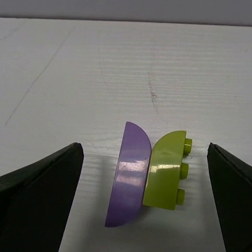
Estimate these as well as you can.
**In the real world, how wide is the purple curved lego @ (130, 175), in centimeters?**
Around 1.9cm.

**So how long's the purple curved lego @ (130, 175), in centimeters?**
Around 5.8cm.

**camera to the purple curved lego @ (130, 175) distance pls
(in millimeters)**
Around 144mm.

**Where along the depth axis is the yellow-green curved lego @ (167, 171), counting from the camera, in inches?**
Around 5.6in.

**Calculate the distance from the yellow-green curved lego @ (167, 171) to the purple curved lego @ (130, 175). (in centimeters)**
Around 2.2cm.

